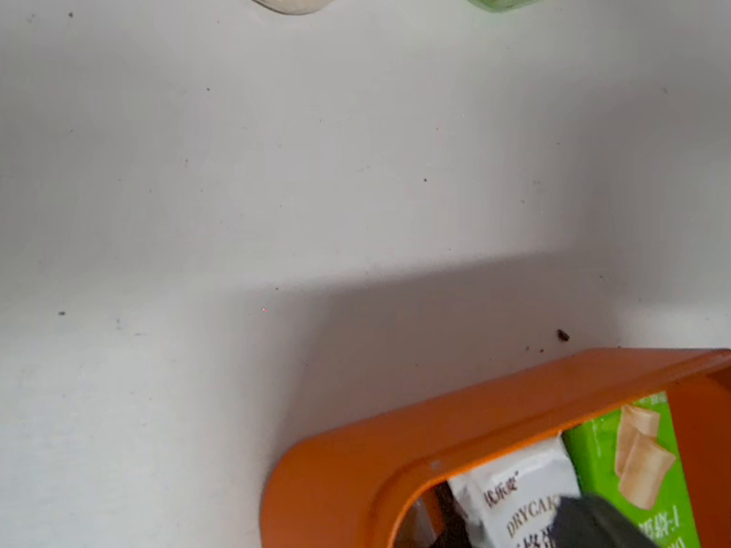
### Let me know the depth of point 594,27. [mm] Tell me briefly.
Point 594,27 has a depth from the camera of 329 mm.

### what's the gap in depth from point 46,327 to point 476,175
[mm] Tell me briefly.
How much farther point 476,175 is than point 46,327 from the camera: 100 mm.

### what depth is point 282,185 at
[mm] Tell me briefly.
The distance from the camera to point 282,185 is 219 mm.

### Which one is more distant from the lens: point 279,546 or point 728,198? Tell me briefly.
Of the two, point 279,546 and point 728,198, the farther is point 728,198.

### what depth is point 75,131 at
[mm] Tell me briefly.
Point 75,131 has a depth from the camera of 179 mm.

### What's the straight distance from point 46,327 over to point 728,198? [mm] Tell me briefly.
Between point 46,327 and point 728,198, the distance is 348 mm.

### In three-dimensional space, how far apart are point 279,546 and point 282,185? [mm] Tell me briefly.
The estimated distance from point 282,185 to point 279,546 is 104 mm.

